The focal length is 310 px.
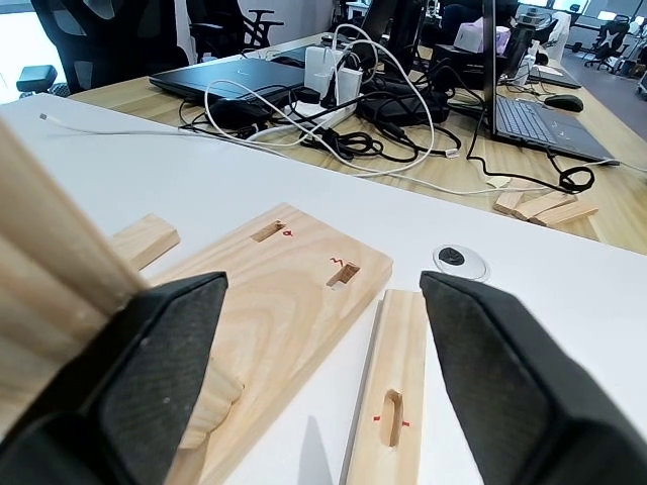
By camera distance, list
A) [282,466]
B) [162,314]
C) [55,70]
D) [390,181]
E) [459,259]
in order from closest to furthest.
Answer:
[162,314], [282,466], [459,259], [390,181], [55,70]

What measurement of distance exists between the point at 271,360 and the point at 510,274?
0.266 metres

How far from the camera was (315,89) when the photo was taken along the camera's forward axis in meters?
0.619

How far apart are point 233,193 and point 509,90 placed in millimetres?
1067

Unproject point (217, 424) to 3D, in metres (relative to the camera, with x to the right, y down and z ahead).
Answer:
(-0.056, 0.087, 0.163)

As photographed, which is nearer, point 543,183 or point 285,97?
point 543,183

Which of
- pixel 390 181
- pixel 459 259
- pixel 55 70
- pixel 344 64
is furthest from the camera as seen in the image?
pixel 55 70

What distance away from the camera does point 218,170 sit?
411 millimetres

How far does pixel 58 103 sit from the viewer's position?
514 millimetres

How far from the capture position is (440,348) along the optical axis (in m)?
0.091

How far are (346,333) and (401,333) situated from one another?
0.141ft

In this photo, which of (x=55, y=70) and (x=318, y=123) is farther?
(x=55, y=70)

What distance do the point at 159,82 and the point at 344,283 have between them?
633 millimetres

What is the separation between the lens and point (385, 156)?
519 millimetres

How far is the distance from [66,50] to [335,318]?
4.781ft

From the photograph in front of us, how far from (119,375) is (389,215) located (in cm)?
35.3

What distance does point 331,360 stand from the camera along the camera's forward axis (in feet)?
0.753

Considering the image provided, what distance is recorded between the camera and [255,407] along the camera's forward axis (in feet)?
0.572

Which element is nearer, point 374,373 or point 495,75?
point 374,373

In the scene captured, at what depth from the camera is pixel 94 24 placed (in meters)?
1.103

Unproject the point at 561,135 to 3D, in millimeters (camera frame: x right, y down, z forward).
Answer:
(528, -277, 679)

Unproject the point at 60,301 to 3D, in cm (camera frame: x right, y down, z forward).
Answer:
(-5.7, 0.9, 6.6)

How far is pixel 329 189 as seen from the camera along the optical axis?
40.8 centimetres
